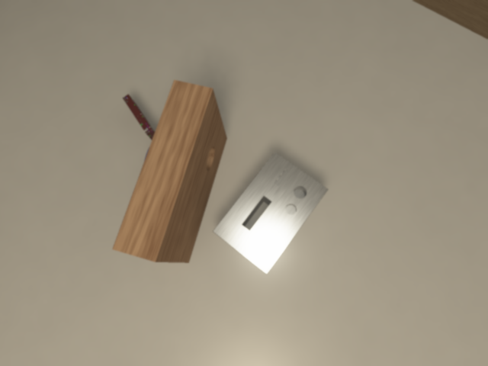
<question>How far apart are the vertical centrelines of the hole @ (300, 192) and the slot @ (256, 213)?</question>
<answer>6 centimetres</answer>
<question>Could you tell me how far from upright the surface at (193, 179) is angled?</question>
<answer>0 deg</answer>
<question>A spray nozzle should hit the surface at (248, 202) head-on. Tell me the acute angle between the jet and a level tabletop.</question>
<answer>90 deg</answer>
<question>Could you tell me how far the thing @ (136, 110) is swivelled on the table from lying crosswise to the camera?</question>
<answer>55 deg</answer>
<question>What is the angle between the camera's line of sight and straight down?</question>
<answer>15 deg</answer>
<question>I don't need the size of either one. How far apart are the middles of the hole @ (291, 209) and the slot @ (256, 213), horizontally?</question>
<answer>4 centimetres</answer>
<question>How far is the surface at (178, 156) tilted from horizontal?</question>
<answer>0 deg</answer>
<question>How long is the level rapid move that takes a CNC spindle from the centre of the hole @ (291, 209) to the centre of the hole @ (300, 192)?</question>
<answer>2 centimetres</answer>
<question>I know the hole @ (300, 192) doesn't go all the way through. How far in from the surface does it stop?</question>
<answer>2 centimetres</answer>
